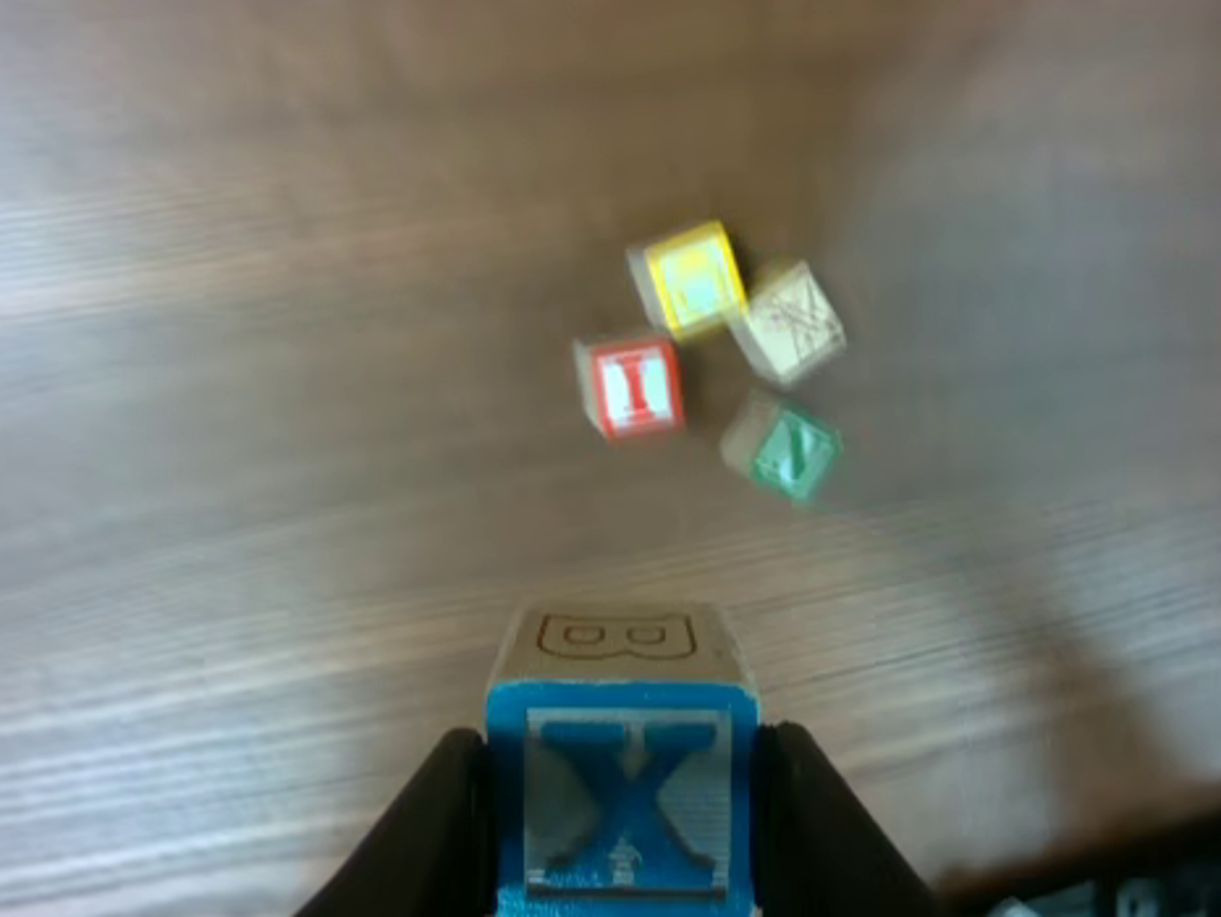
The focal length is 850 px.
Would the red-edged cube at 627,368 make it through a 6cm-wide passage? Write 1 for yes and 0 for no. 1
Say which is nearer to the lens: the blue-edged cube at 619,706 or the red-edged cube at 627,368. blue-edged cube
